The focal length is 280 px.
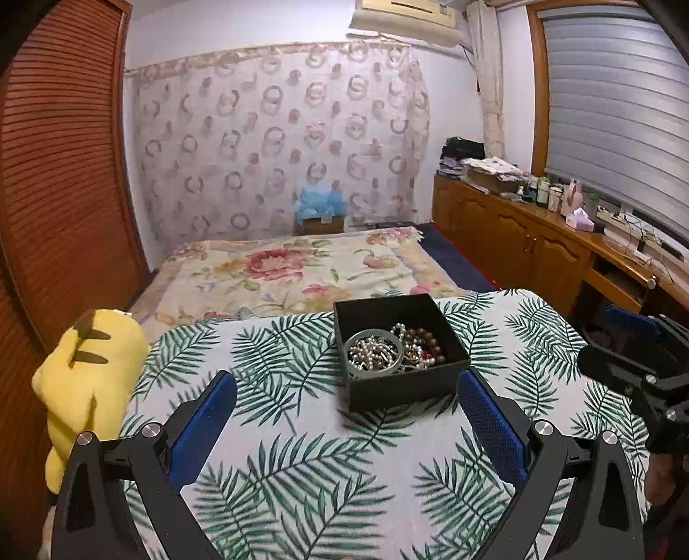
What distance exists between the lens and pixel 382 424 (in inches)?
9.88

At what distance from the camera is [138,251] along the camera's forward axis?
102.3 centimetres

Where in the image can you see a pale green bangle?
(374, 352)

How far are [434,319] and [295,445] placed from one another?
22.4 cm

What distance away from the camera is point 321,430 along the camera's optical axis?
0.808ft

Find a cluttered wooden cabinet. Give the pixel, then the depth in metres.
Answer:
(527, 240), 1.300 metres

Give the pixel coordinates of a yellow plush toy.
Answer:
[89,383]

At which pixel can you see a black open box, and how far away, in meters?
(406, 388), 0.253 meters

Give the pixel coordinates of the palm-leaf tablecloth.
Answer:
[304, 459]

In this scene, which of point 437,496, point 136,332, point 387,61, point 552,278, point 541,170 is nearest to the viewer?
point 437,496

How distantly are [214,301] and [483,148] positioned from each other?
2177 millimetres

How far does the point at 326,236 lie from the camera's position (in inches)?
57.09

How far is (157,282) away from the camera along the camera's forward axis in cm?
100.2

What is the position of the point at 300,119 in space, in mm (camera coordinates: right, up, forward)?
(-326, 1191, 1767)

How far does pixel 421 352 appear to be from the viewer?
322 mm

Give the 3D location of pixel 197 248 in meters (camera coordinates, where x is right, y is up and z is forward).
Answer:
(-0.758, 0.167, 1.263)

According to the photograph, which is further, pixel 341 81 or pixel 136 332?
pixel 341 81

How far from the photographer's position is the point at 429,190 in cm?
223.5

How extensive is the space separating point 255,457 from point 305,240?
1243 millimetres

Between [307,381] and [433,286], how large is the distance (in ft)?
2.69

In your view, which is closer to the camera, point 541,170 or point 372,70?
point 541,170

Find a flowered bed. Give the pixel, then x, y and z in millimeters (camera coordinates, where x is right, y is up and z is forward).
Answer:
[295, 272], at (-207, 33, 1141)

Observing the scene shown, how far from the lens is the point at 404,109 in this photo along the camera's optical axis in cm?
183.0
